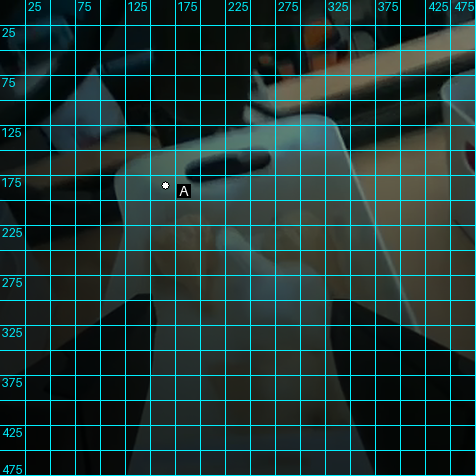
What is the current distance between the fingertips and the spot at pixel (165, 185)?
19.4 centimetres
